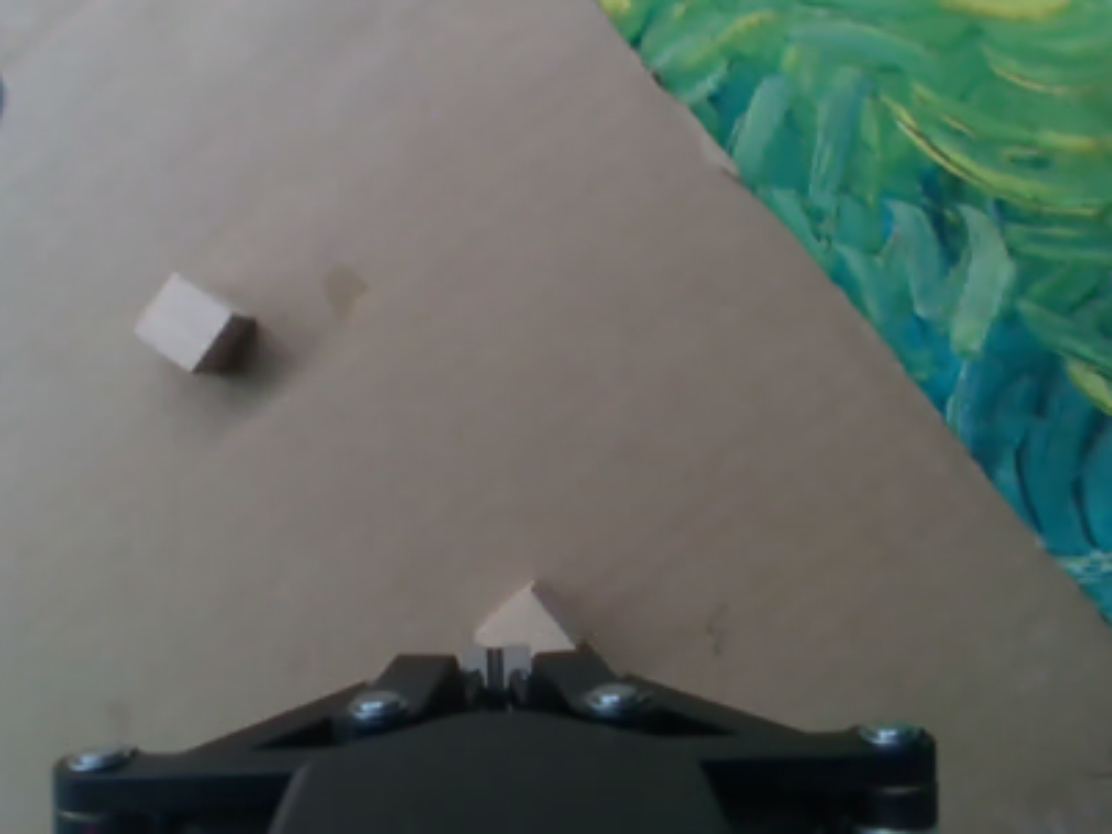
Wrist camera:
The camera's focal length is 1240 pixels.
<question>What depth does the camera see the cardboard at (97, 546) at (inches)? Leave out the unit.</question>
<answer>13.7</answer>
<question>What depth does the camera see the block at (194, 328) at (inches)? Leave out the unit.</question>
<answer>12.9</answer>
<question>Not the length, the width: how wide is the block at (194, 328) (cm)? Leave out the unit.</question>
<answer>2.0</answer>
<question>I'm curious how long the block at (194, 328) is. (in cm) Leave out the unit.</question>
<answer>2.9</answer>
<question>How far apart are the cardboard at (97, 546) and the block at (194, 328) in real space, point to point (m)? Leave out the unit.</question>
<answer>0.072</answer>
